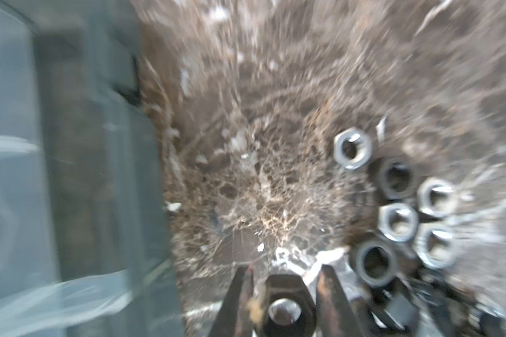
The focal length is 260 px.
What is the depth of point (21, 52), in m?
0.146
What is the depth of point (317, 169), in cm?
16.4
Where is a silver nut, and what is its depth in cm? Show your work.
Location: (396, 215)
Opposite edges: (378, 220), (418, 223)
Size in pixels = √((418 - 378)² + (223 - 220)²) = 40 px
Actual size ≈ 2.4 cm
Depth = focal length · actual size / size in pixels = 260 · 2.4 / 40 = 15.6 cm
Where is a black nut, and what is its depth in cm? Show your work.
Location: (394, 181)
Opposite edges: (374, 182), (414, 174)
Size in pixels = √((414 - 374)² + (182 - 174)²) = 41 px
Actual size ≈ 2.5 cm
Depth = focal length · actual size / size in pixels = 260 · 2.5 / 41 = 15.9 cm
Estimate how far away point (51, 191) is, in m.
0.148
